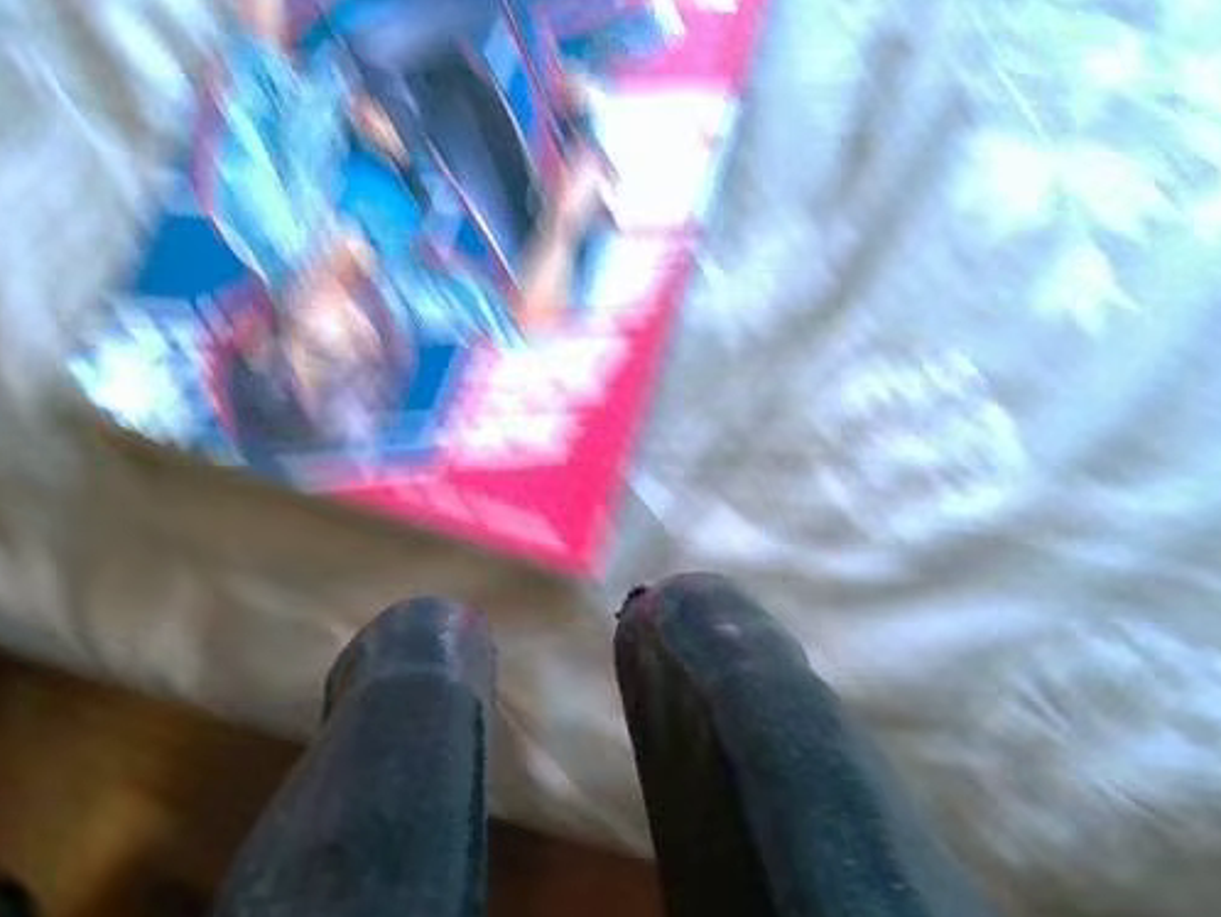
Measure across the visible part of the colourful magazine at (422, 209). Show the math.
Actual size ≈ 14.7 cm
Edge pixels: (195, 140), (680, 288)
Apparent size = √((680 − 195)² + (288 − 140)²) = 507 px
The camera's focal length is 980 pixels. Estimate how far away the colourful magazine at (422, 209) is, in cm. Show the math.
Depth = focal length × actual size / apparent size = 980 × 14.7 / 507 = 28.4 cm
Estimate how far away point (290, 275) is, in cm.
27.4
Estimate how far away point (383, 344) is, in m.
0.27
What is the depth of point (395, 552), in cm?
28.5
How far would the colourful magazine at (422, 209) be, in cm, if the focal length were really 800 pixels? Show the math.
Depth = focal length × actual size / apparent size = 800 × 14.7 / 507 = 23.2 cm
